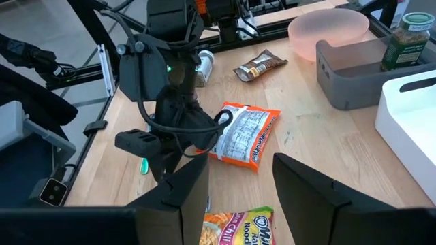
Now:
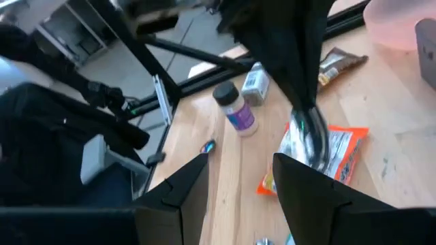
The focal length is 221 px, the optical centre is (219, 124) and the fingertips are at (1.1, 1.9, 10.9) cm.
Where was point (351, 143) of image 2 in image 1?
[268, 120]
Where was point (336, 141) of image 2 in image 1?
[258, 118]
